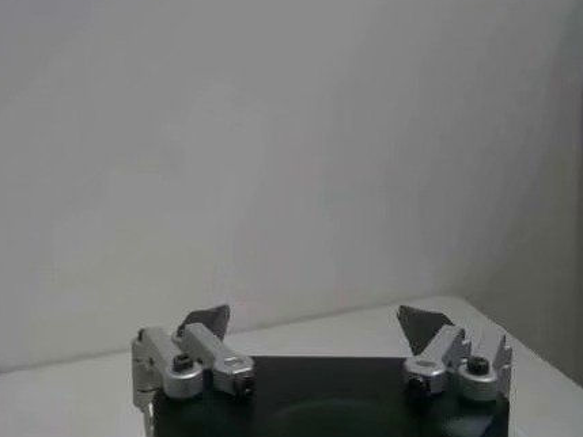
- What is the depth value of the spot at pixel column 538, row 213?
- approximately 61.8 cm
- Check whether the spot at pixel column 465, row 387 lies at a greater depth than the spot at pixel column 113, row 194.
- nope
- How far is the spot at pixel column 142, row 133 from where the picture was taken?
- approximately 54.6 cm
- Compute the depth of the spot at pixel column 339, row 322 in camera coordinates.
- approximately 57.0 cm
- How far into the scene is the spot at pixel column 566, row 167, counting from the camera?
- approximately 61.1 cm
